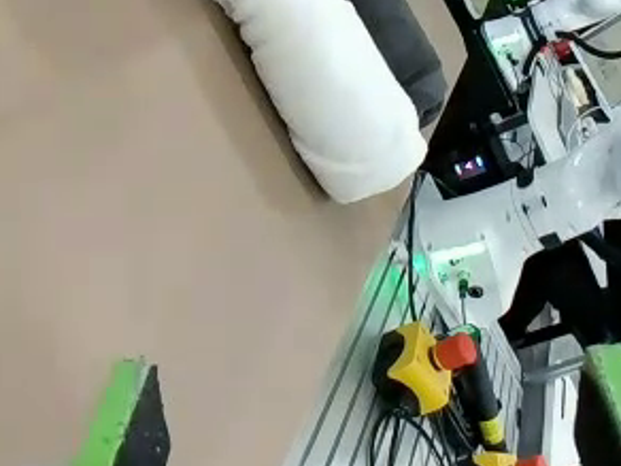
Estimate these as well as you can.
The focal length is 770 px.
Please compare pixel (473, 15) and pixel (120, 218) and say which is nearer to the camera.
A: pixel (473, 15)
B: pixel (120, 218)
B
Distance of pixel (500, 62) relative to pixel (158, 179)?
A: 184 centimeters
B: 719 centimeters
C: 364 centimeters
A
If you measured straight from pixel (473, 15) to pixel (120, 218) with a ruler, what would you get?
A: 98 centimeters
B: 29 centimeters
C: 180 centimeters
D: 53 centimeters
C
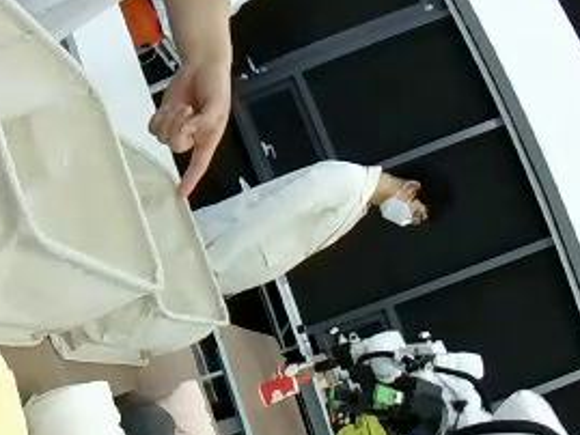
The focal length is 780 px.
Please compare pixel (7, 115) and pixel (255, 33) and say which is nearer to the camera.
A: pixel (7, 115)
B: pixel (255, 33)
A
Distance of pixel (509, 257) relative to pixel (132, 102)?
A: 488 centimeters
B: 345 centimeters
B
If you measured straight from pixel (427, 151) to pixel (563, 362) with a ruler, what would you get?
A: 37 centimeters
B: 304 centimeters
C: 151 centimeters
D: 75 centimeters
C
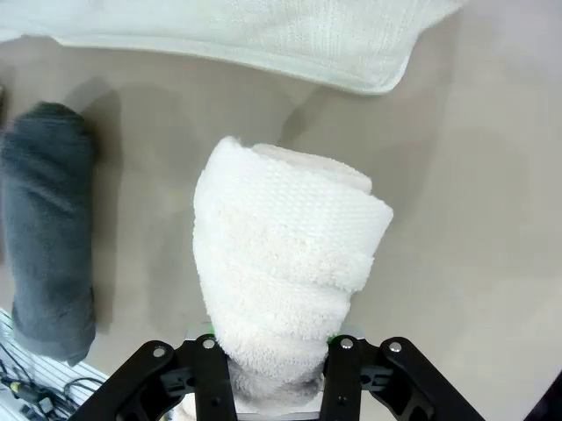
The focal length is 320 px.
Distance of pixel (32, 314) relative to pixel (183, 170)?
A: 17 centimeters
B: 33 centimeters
A
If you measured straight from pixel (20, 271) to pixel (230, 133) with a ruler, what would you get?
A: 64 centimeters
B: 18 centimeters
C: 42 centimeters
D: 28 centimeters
B
